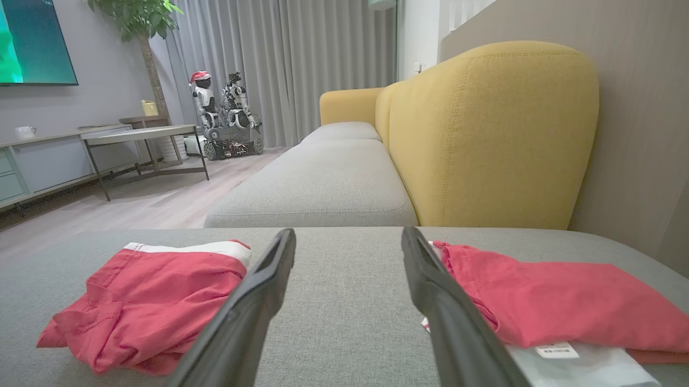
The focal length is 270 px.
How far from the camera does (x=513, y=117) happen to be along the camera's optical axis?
481 mm

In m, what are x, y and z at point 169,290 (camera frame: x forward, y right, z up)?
(0.258, -0.173, -0.075)

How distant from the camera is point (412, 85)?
0.890m

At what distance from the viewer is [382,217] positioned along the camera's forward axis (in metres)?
0.640

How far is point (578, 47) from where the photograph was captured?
552mm

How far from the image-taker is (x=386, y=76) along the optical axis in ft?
11.227

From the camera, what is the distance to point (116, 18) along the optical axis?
8.180 ft

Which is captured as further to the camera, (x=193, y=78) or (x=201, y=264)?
(x=193, y=78)

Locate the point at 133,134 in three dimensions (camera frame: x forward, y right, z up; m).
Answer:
(1.800, -1.471, 0.564)

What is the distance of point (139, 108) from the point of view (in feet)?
9.398

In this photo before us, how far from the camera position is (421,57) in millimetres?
2031

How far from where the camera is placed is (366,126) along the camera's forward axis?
7.984ft

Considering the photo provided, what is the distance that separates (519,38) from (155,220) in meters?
1.864

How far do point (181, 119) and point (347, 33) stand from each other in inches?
98.24

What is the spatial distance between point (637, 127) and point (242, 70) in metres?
3.977

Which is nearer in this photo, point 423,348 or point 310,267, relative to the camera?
point 423,348

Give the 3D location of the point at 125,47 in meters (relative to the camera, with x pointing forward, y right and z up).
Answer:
(2.669, -2.312, 1.765)

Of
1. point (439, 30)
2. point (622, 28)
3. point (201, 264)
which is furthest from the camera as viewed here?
point (439, 30)

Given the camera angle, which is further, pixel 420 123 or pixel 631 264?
pixel 420 123

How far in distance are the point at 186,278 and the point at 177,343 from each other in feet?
0.225

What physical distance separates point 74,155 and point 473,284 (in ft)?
9.240

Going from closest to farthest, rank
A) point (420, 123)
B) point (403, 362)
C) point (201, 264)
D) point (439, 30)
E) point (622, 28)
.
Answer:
point (403, 362), point (201, 264), point (622, 28), point (420, 123), point (439, 30)

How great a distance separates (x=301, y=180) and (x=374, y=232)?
1.290 ft
